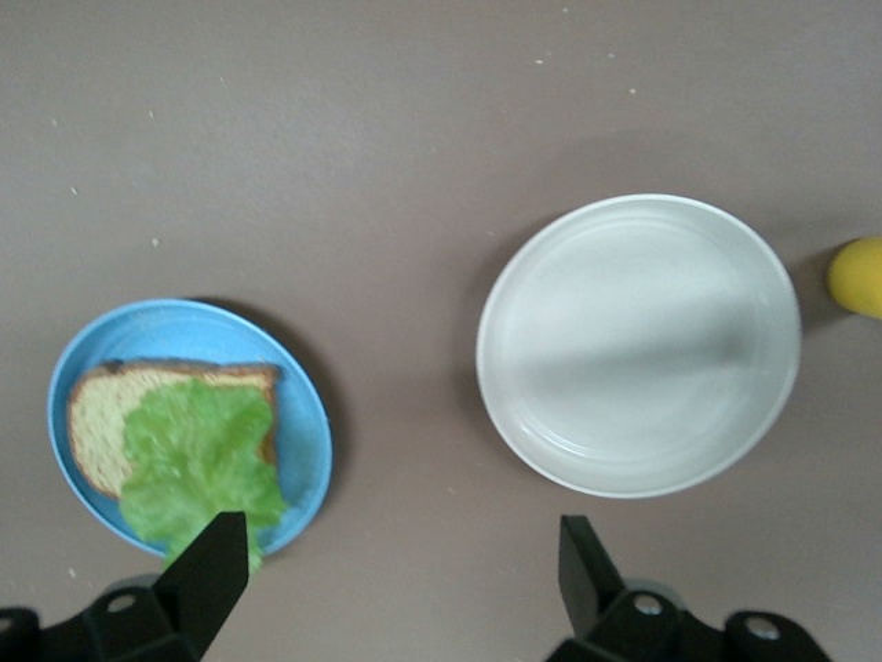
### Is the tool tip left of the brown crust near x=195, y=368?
no

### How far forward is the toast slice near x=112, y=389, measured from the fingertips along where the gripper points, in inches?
~7.8 in

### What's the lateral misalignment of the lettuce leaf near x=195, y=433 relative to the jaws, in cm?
left 15.2 cm

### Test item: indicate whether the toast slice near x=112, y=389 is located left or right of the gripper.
left

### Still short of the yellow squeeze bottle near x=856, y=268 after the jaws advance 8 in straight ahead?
no

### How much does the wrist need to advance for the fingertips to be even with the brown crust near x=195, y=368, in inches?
~7.9 in

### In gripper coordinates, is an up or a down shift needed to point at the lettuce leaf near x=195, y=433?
down

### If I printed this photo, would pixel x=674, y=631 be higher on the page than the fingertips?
no

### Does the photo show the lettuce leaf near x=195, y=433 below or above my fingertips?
above

